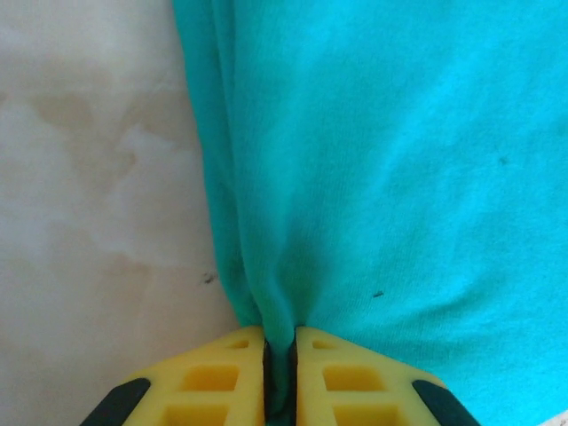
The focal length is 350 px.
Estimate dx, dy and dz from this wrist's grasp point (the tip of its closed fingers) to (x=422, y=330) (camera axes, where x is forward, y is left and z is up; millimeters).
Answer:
(4, -40, 2)

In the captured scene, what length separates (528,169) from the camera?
10.4cm

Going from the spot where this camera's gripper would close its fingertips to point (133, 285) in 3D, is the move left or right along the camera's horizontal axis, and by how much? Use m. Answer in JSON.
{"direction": "left", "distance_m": 0.035}

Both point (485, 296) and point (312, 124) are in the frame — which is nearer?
point (312, 124)

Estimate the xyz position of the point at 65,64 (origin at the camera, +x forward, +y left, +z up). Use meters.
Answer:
(0.068, 0.042, 0.030)

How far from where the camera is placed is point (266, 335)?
0.080m

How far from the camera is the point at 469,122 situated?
0.096 meters

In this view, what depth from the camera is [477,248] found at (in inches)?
3.98

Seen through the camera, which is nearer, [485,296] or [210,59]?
[210,59]

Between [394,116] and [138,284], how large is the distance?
0.243 ft

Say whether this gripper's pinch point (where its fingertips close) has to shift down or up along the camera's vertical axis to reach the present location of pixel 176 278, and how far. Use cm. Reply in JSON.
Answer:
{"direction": "up", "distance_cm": 1.9}

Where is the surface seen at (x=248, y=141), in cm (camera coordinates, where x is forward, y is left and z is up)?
(7.4, 0.6, 1.6)

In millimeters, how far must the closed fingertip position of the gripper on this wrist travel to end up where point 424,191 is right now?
56

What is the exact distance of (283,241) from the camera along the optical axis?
84 mm

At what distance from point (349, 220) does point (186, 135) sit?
0.044m

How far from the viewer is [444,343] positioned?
3.95 inches

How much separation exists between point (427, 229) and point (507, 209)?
0.030 meters

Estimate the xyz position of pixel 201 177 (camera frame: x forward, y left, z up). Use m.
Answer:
(0.084, 0.018, 0.009)

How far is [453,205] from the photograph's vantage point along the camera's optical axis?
0.319ft

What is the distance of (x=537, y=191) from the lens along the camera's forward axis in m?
0.106

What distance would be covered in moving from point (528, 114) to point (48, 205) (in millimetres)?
127

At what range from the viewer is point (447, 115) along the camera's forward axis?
0.093 m

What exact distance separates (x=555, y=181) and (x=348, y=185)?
72 millimetres

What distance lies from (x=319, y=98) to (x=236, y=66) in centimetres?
2.1

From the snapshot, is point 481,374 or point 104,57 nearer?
point 104,57
